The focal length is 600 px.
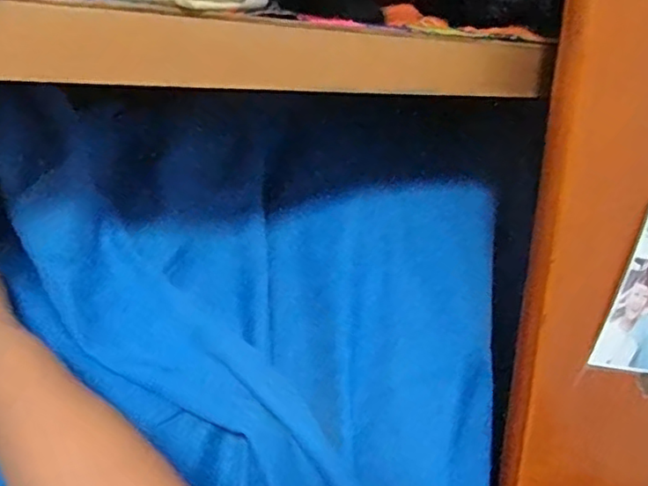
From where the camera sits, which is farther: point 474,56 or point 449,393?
point 449,393

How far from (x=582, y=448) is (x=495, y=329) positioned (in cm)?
46.3

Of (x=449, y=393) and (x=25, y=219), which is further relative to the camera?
(x=449, y=393)

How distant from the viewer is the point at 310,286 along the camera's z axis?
56.8cm

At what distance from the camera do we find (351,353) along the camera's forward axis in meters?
0.55

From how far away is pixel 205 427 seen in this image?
1.620 feet

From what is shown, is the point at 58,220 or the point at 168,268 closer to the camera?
the point at 58,220

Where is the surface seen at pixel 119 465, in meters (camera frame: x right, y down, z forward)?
(-0.102, 0.111, 0.313)

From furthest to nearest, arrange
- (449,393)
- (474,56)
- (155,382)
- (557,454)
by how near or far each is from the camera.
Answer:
(557,454) → (449,393) → (155,382) → (474,56)

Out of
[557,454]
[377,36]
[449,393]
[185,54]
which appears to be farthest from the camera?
[557,454]

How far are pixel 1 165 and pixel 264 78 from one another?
22.3cm

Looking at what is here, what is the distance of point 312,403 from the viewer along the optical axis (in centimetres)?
52.8

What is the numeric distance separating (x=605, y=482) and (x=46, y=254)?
0.81 metres

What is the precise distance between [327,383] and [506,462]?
172mm

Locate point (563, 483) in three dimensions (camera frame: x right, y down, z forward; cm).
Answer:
(37.2, 37.4, 92.1)

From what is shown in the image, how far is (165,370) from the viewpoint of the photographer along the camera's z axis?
1.624 ft

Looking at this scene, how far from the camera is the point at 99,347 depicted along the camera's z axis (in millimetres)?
474

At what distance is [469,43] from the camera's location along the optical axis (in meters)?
0.43

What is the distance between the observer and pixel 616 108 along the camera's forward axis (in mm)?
469

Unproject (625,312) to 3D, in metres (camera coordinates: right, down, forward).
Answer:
(0.267, 0.062, 0.517)

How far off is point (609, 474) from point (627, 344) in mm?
440

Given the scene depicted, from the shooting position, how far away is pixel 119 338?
0.48m

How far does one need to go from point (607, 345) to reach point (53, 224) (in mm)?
470
